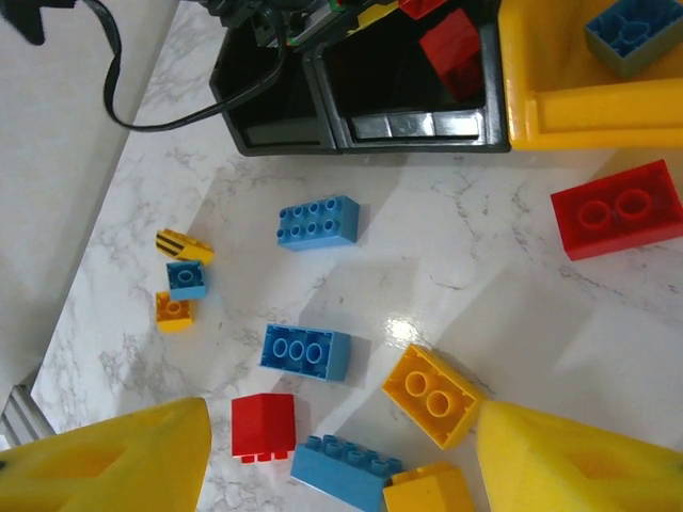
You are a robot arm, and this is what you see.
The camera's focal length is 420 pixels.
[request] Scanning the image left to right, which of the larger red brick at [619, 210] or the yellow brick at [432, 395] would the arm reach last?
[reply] The larger red brick
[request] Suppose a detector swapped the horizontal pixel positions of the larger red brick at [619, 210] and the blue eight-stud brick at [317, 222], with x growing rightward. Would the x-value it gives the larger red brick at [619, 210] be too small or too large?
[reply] Too small
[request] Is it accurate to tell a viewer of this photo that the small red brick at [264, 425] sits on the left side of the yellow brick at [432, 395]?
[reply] Yes
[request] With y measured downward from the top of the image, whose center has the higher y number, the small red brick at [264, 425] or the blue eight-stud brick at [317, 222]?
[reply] The small red brick
